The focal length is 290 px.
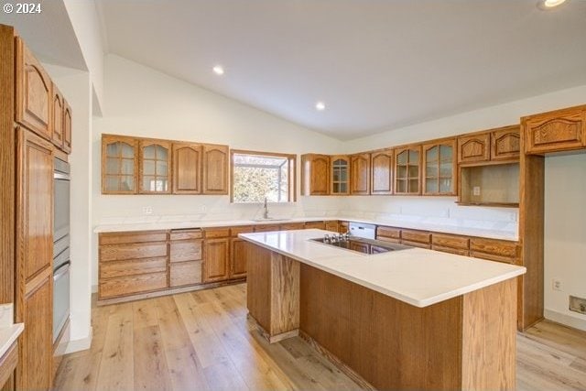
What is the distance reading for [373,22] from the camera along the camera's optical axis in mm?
2547

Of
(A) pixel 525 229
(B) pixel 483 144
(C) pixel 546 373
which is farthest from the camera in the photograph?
(B) pixel 483 144

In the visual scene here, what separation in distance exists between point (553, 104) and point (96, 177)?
558 cm

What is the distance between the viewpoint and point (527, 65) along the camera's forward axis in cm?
277

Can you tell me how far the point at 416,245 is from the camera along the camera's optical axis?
3.91 metres

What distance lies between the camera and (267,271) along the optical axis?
2654 mm

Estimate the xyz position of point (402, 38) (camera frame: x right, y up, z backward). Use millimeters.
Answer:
(1012, 1448, -2689)

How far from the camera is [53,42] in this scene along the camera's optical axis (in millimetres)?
2051

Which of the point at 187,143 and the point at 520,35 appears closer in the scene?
the point at 520,35

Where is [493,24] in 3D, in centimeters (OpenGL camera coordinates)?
(160, 137, -233)

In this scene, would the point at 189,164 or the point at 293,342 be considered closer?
the point at 293,342

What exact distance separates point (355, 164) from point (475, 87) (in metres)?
2.43

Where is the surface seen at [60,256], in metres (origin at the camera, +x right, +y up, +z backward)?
(-1.74, -0.46, -2.18)

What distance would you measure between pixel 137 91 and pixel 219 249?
2574 millimetres

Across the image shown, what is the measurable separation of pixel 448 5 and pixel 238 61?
2329mm

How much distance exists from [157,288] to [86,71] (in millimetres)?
2581

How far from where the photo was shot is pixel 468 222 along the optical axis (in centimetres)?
397

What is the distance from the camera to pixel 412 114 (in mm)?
4281

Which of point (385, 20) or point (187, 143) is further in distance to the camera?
point (187, 143)

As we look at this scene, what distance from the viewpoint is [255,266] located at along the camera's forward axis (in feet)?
9.50

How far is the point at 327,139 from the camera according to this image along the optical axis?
233 inches

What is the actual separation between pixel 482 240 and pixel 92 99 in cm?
459

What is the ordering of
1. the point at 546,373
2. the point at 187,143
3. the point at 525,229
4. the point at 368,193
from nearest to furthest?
the point at 546,373 < the point at 525,229 < the point at 187,143 < the point at 368,193
